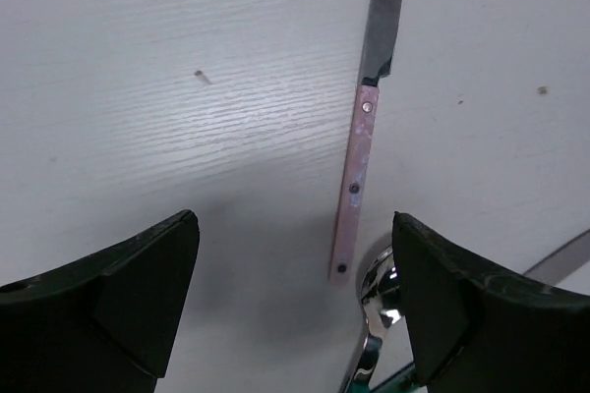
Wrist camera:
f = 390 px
In 3D, how far are the fingertips from the knife at pixel 383,19, in centimetres? A rough figure will do.
=> approximately 13 centimetres
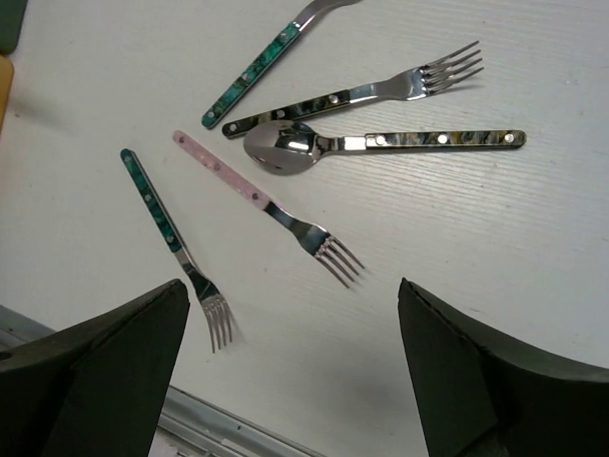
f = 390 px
In 3D, how far are the fingertips from the teal handle at pixel 289,34, in centimetres? A rough figure will do.
=> approximately 26 centimetres
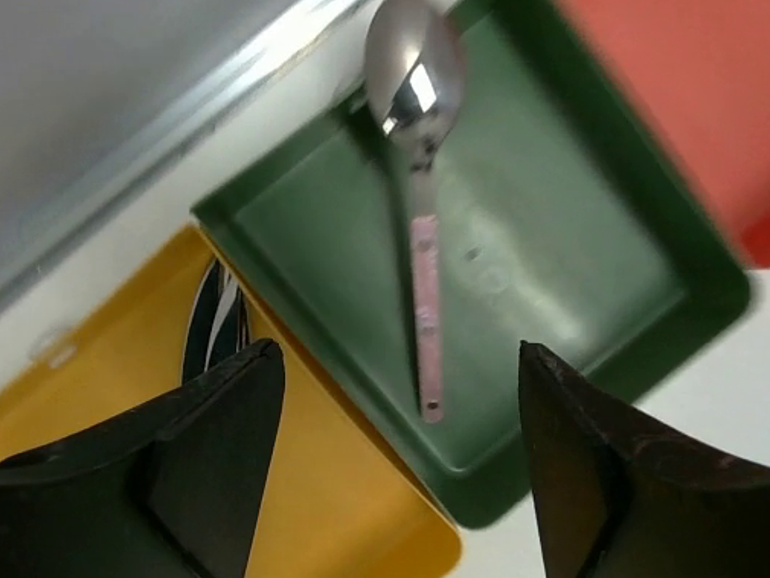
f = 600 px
In 3D, how far are the fingertips from the pink-handled spoon at pixel 412,52, in centimetres? A rough figure will do.
=> approximately 15 centimetres
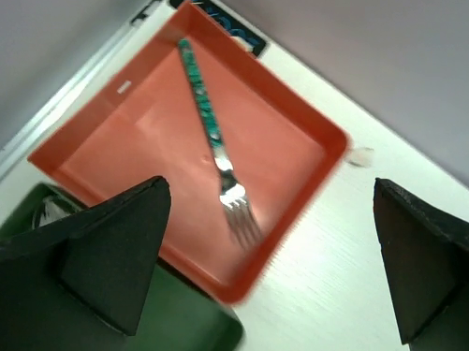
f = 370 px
In 3D, how far are the fingertips from the teal-handled fork at pixel 232,197, in centimetres? A rough figure will do.
=> approximately 22 centimetres
